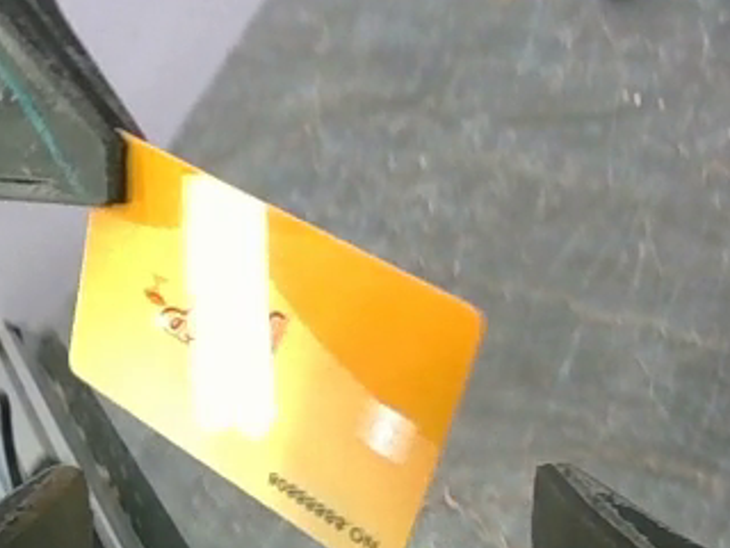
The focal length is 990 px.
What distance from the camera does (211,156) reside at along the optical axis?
0.687 m

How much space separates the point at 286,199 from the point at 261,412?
424 mm

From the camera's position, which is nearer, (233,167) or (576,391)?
(576,391)

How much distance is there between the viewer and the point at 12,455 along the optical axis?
2.195ft

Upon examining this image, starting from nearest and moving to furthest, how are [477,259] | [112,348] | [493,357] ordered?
[112,348]
[493,357]
[477,259]

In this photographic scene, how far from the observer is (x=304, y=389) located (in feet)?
0.549

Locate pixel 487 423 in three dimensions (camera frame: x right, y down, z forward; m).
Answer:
(0.049, 0.061, 0.396)

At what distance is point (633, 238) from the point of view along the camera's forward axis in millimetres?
392

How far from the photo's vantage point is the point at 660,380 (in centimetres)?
35.0

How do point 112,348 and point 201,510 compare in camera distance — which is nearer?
point 112,348

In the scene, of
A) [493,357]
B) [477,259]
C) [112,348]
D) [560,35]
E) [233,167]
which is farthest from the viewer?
[233,167]

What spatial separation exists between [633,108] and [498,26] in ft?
0.396

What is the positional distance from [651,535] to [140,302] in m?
0.110

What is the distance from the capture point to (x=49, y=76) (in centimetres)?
18.7

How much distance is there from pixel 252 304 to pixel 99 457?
1.539ft

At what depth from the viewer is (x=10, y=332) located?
0.800 meters

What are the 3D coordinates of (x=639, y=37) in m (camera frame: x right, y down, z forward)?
(0.118, -0.101, 0.443)

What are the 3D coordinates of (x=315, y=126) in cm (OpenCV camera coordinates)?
(-3.0, -8.7, 60.4)

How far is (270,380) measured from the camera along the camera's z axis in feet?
0.560

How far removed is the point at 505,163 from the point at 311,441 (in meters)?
0.317

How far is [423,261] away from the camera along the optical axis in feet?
1.553

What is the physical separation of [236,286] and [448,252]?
0.978 ft

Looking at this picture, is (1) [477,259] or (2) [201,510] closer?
(1) [477,259]
